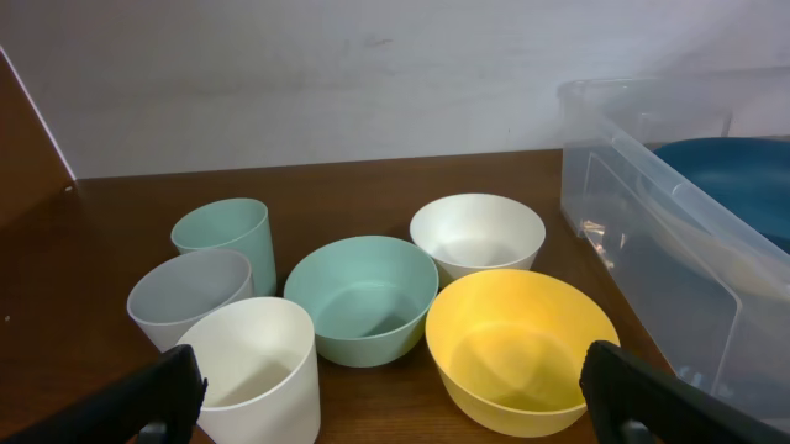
**Lateral shift needed to align the end effector with the white cup located at (201, 279)?**
14.5 centimeters to the left

**Lateral shift needed to align the end effector with the white bowl located at (478, 232)?**
8.5 centimeters to the right

**Lateral shift needed to align the end effector with the yellow bowl located at (514, 326)?**
9.3 centimeters to the right

**Determine the axial distance between the fingertips and the white bowl located at (478, 232).**
29.9 centimeters

**How far into the scene is the white cup located at (201, 279), counting from the camera?**
29.8 centimeters

